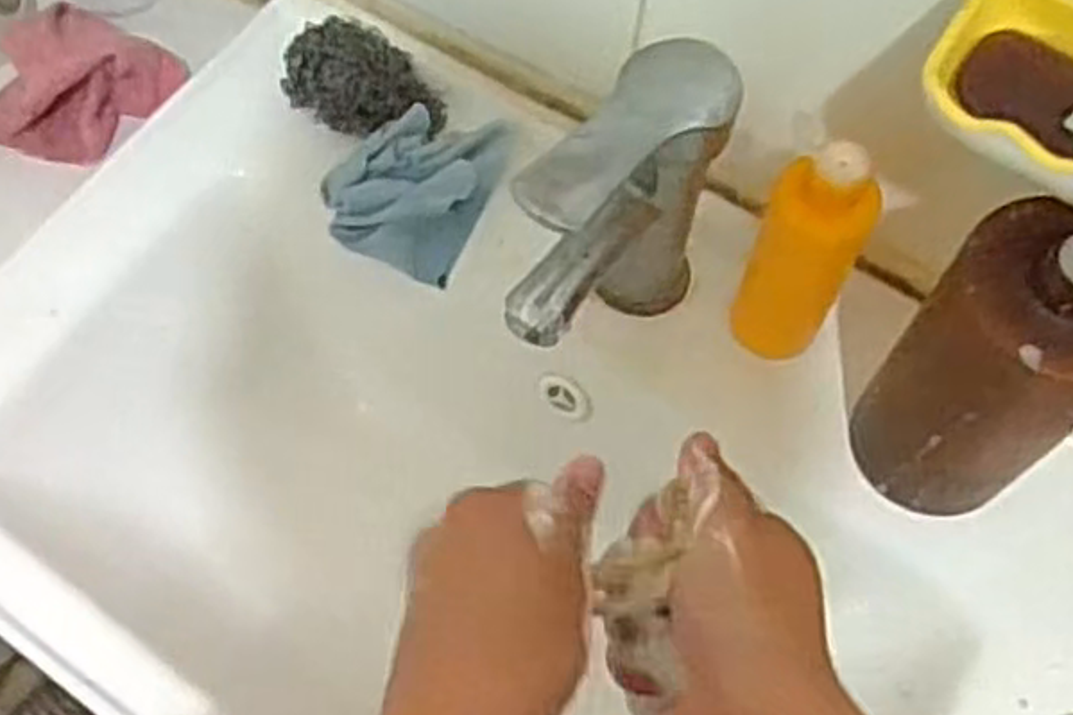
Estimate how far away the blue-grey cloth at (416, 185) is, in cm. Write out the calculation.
Edges: (503, 120), (421, 283)
Actual span ≈ 8.8 cm
Apparent span = sqrt((503 - 421)^2 + (283 - 120)^2) = 182 px
Focal length ≈ 1180 px
Distance = focal length * actual span / apparent span = 1180 * 8.8 / 182 = 57.1 cm
